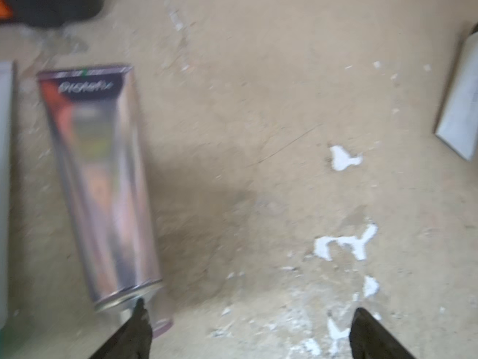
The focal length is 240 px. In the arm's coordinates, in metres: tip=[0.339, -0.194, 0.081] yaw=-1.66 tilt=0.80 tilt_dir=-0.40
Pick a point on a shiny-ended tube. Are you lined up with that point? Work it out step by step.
Shiny-ended tube: pixel (90, 98)
Spot straight below the gripper: (223, 298)
Error right in the image ≈ -0.088 m
Error up in the image ≈ 0.113 m
Image right, in the arm's axes = (cos(yaw), sin(yaw)) = (cos(-1.66), sin(-1.66)) = (-0.089, -0.996)
Image up, in the arm's axes = (-sin(yaw), cos(yaw)) = (0.996, -0.089)
Move = error right × image right + error up × image up = -0.088 × (-0.089, -0.996) + 0.113 × (0.996, -0.089) = (0.120, 0.078) m
Goal = tip + move = (0.339, -0.194) + (0.120, 0.078) = (0.459, -0.116) m
Length of the move = √(0.120² + 0.078²) = 0.143 m
Lined up (within 0.02 m)? 0.143 ≥ 0.02, so no
